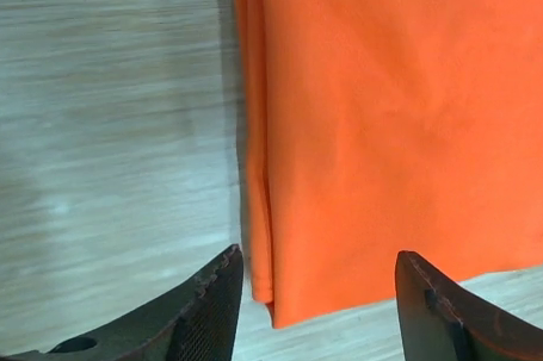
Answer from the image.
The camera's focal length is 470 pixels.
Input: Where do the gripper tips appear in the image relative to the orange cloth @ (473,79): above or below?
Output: Below.
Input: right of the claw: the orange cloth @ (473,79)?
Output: Yes.
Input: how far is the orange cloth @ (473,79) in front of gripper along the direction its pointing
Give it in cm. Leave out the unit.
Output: 7.3
